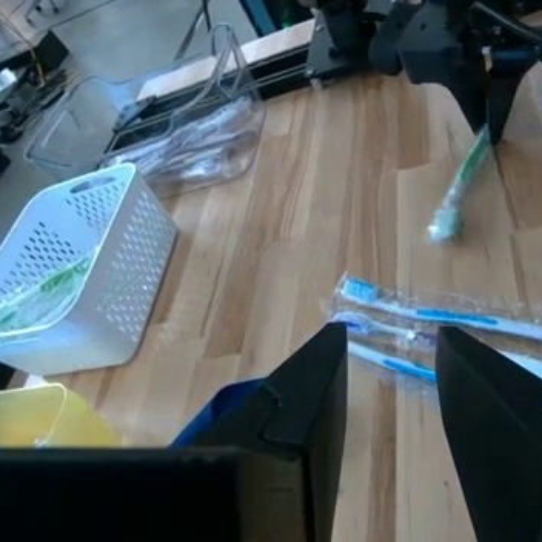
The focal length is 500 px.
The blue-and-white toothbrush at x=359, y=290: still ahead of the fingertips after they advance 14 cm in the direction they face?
Yes.
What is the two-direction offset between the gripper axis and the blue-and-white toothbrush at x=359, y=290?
It's 0.1 cm left and 9.0 cm down.
